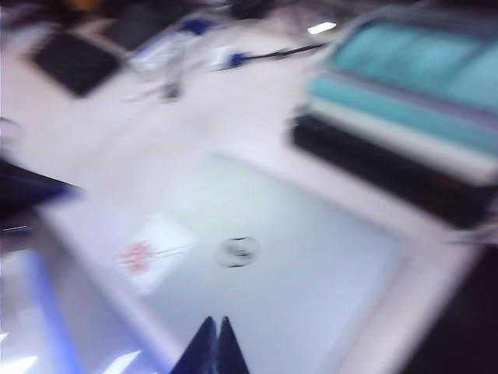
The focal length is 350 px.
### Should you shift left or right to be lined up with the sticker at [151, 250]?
left

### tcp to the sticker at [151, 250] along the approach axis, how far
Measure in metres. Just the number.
0.303

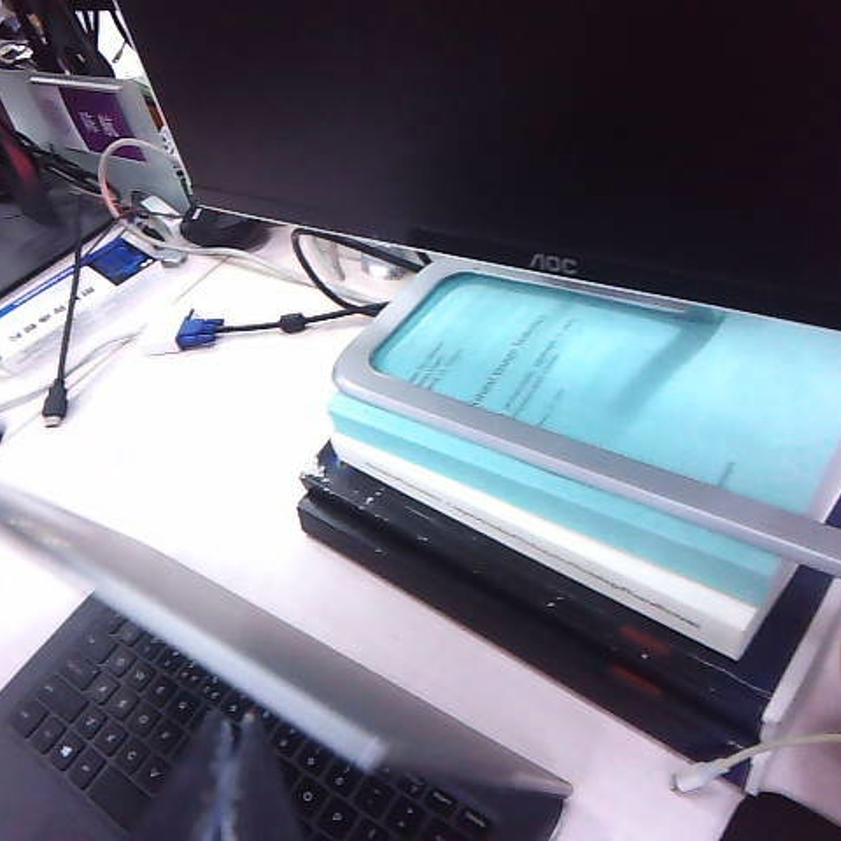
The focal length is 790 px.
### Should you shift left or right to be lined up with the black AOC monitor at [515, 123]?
right

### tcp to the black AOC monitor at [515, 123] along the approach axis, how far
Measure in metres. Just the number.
0.289

